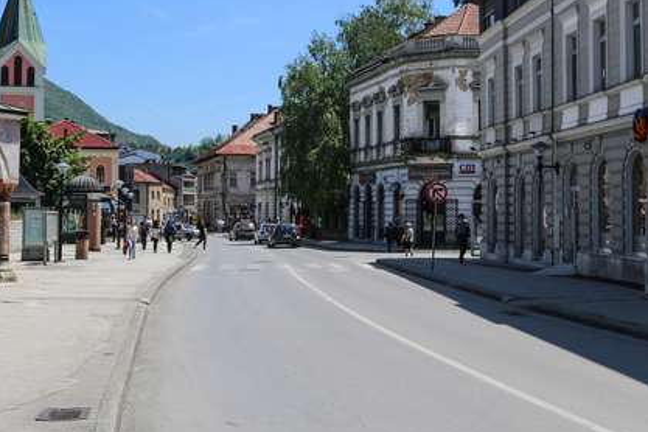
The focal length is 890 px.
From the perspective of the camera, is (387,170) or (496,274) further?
(387,170)

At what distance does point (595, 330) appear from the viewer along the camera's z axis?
15229 mm

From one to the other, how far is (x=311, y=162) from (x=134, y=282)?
3885 cm

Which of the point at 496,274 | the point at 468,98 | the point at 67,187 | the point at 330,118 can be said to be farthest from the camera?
the point at 330,118

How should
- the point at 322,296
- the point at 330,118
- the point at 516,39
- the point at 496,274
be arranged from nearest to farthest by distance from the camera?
1. the point at 322,296
2. the point at 496,274
3. the point at 516,39
4. the point at 330,118

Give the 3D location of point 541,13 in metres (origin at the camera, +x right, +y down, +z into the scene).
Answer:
(7.11, -6.69, 29.90)

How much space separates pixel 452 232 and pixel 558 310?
3434 centimetres

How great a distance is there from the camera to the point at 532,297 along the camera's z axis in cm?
1982

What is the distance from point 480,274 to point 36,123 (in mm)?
53796

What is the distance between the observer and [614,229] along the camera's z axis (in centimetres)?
2429

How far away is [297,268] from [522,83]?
34.1ft

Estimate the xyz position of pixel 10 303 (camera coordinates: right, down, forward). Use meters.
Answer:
(-5.82, 1.64, 16.25)

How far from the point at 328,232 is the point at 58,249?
1562 inches

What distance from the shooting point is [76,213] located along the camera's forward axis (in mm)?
43029

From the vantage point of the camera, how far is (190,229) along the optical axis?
7610 centimetres

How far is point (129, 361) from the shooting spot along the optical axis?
10317 mm

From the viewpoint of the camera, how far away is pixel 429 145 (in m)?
52.0

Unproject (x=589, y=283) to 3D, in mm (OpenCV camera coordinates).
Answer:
(6655, 1673, 23536)

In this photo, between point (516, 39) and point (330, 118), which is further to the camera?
point (330, 118)

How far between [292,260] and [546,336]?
25.0 m

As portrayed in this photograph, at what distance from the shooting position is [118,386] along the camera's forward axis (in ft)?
27.9

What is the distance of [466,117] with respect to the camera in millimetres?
52127

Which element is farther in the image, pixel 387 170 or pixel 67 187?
pixel 387 170
